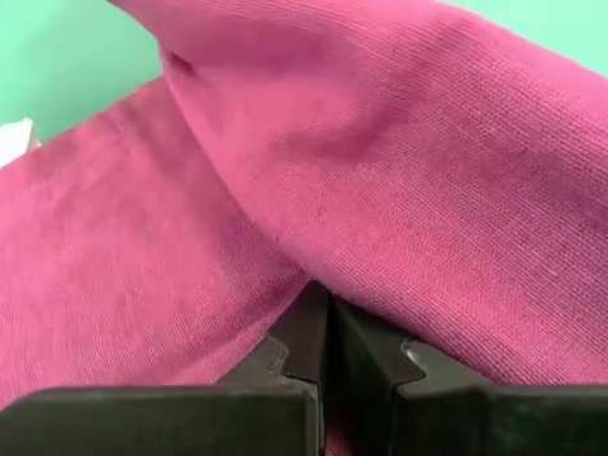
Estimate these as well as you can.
Find the distance between pixel (338, 269) and the camera. Roughly is fine. Say it as you would aloud.
four inches
How far are pixel (298, 308) and pixel (530, 298) from each other? Roughly is fine. Say it as you would aloud.
two inches
Find the depth of pixel (298, 308). Roughly is fine. Say it as you would aloud.
three inches
Work out which of pixel (224, 361) and pixel (295, 308) is closer to the camera.
pixel (295, 308)
How much distance separates the camera from pixel (533, 124)? Roughly is fine. Say it as you would aloud.
three inches
Need depth of pixel (456, 305) from the camera. Roughly is fine. Say it as you would aloud.
three inches
Give the depth of pixel (530, 298) relative to the camera. Roughly is fine. Say it as you would aloud.
three inches
